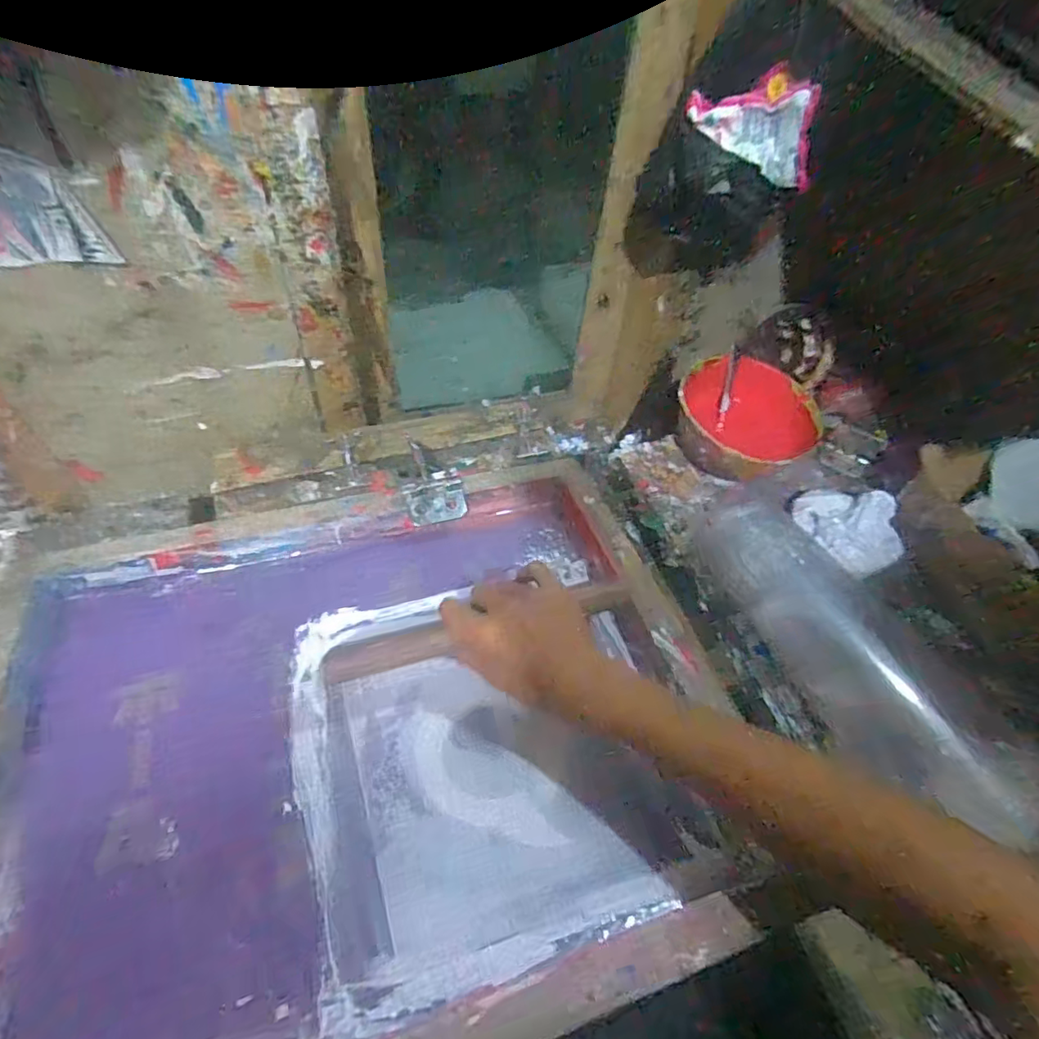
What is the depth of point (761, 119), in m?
0.519
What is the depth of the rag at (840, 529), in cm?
64.7
